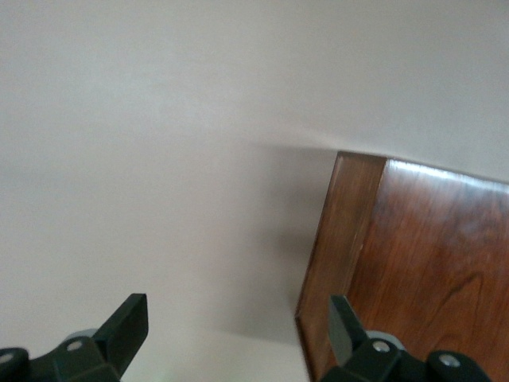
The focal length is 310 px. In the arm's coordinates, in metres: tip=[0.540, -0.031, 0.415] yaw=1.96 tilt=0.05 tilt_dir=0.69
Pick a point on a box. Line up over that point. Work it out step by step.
Box: pixel (429, 270)
Where the gripper would land: (248, 196)
Offset right in the image: about 0.229 m
Offset up in the image: about -0.069 m
Image right, in the arm's axes = (cos(yaw), sin(yaw)) = (cos(1.96), sin(1.96)) = (-0.379, 0.925)
Image up, in the arm's axes = (-sin(yaw), cos(yaw)) = (-0.925, -0.379)
Move = offset right * image right + offset up * image up = 0.229 * (-0.379, 0.925) + (-0.069) * (-0.925, -0.379) = (-0.023, 0.238) m
New position = tip + move = (0.540, -0.031) + (-0.023, 0.238) = (0.517, 0.207) m
Distance to move = sqrt((-0.023)^2 + 0.238^2) = 0.239 m
Lined up before moving (within 0.02 m)? 0.239 >= 0.02, so no
